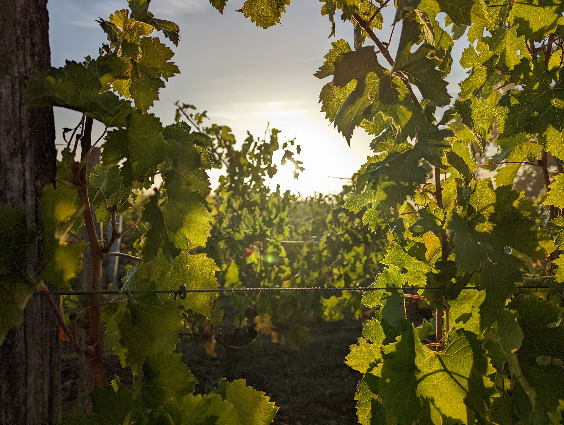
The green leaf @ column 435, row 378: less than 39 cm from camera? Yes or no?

No

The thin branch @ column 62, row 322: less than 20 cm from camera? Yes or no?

No

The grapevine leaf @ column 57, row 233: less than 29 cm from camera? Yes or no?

No

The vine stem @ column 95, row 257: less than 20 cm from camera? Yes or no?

No

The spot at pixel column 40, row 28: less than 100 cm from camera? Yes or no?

Yes

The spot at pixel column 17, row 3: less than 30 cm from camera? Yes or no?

No

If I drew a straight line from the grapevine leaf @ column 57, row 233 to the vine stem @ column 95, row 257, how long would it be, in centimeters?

7.2

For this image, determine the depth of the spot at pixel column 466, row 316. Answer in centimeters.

62.1

